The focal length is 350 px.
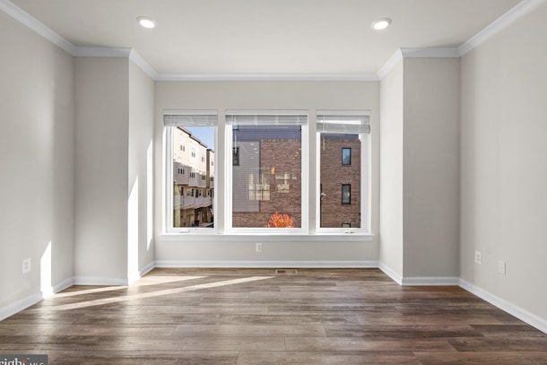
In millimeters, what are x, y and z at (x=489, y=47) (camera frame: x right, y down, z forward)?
(2111, -1317, 3423)

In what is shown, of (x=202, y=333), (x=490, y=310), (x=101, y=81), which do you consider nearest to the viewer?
(x=202, y=333)

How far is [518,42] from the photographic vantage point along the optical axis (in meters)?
3.02

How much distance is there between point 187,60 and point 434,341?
377 cm

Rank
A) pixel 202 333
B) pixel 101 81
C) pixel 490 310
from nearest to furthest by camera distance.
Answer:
pixel 202 333 → pixel 490 310 → pixel 101 81

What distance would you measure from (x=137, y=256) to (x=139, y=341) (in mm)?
1815

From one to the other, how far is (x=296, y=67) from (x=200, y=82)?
4.36ft

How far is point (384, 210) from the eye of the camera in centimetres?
458

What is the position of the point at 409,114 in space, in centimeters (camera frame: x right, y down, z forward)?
(153, -77, 393)

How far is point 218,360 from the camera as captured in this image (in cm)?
224

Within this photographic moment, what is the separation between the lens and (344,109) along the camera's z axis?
4755mm

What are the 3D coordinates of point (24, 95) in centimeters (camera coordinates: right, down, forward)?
(-226, -79, 316)

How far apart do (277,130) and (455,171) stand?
7.56ft

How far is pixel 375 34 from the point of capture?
349 cm

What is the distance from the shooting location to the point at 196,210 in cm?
490

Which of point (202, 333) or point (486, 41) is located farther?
point (486, 41)

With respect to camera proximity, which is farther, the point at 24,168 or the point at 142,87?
the point at 142,87

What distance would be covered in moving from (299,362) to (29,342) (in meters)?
1.92

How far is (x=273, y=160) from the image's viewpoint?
16.2 feet

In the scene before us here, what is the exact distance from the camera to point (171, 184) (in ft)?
15.9

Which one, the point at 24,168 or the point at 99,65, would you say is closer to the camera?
the point at 24,168

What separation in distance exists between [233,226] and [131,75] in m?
2.33

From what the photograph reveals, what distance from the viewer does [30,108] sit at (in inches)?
127
